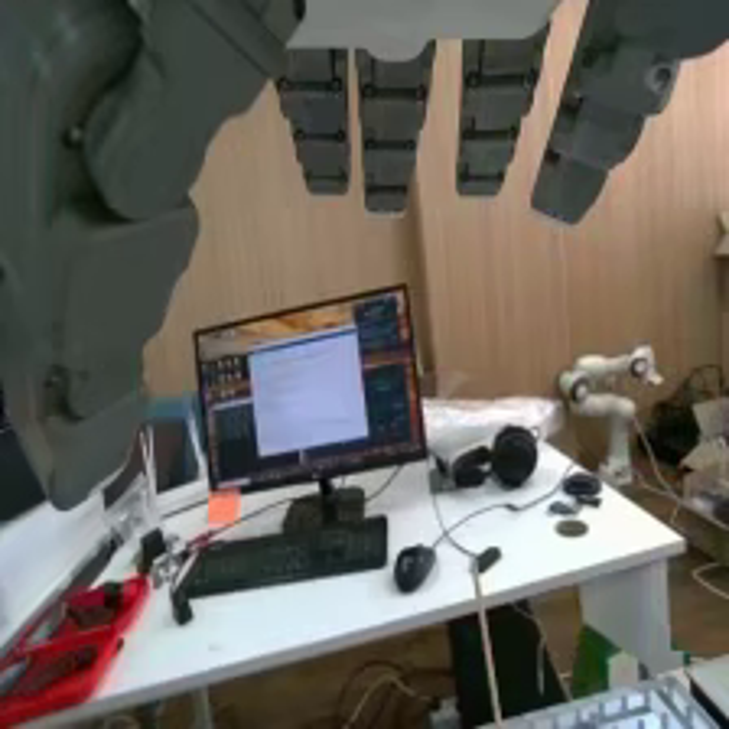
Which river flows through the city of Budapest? The Danube flows through Budapest.
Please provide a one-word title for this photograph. Workstation
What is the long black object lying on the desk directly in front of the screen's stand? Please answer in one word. Keyboard
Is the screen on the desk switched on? Yes, the screen is switched on and displays a bright window.
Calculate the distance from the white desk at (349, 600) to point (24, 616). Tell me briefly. Close to 72.5 cm.
